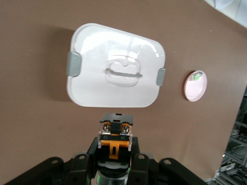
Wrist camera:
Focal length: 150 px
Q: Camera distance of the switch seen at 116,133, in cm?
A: about 13 centimeters
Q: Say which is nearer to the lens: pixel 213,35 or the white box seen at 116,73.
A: the white box seen at 116,73
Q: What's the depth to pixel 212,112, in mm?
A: about 1045 millimeters
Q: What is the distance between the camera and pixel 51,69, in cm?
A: about 51 centimeters
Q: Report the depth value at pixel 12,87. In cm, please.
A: about 47 centimeters
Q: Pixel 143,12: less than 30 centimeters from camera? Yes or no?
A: no
